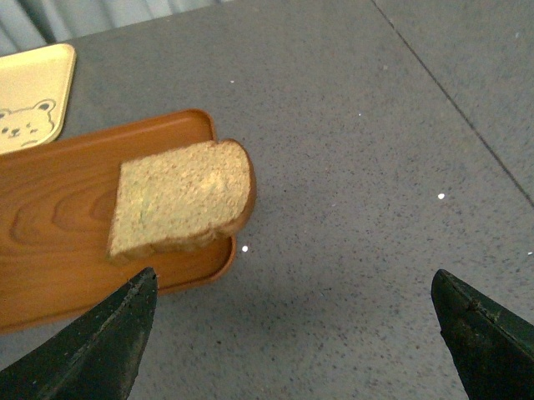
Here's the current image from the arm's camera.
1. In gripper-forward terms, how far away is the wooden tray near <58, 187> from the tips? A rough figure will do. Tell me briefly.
Looks like 10in.
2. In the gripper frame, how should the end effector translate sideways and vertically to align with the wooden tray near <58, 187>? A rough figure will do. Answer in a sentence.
Shift 10in to the left and 4in down.
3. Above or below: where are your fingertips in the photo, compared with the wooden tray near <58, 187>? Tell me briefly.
The fingertips appear below the wooden tray near <58, 187> in the photo.
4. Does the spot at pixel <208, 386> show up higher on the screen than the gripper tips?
No.
